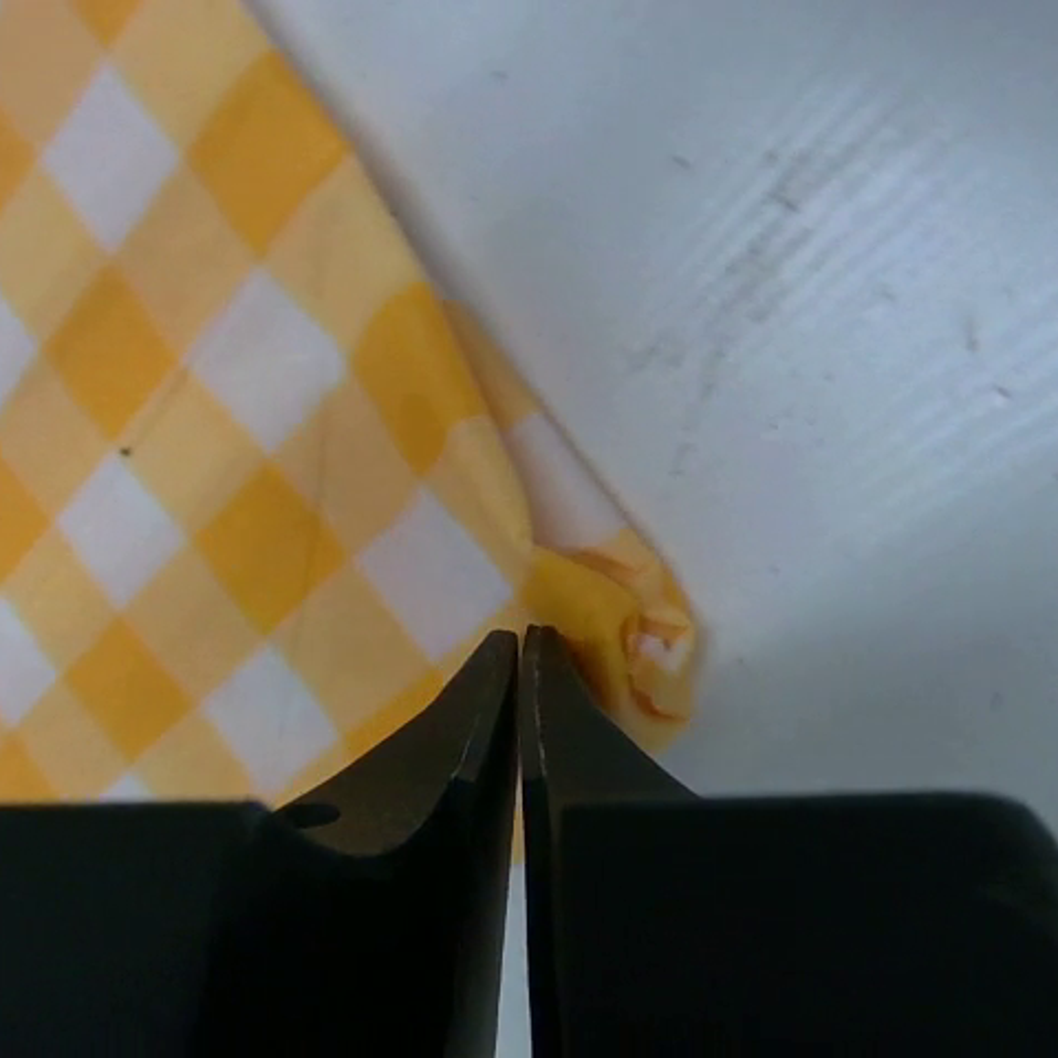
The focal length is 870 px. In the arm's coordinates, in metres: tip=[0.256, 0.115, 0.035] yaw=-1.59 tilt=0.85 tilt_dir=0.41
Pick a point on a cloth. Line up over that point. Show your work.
Cloth: at (109, 441)
Where the gripper would land: (548, 635)
Gap right in the image ≈ -0.089 m
Gap up in the image ≈ 0.036 m
Image right, in the arm's axes = (cos(yaw), sin(yaw)) = (cos(-1.59), sin(-1.59)) = (-0.019, -1.000)
Image up, in the arm's axes = (-sin(yaw), cos(yaw)) = (1.000, -0.019)
Move = gap right × image right + gap up × image up = -0.089 × (-0.019, -1.000) + 0.036 × (1.000, -0.019) = (0.038, 0.088) m
Goal = tip + move = (0.256, 0.115) + (0.038, 0.088) = (0.294, 0.203) m
Distance to move = √(0.038² + 0.088²) = 0.096 m
Lined up before the move (within 0.02 m)? 0.096 ≥ 0.02, so no
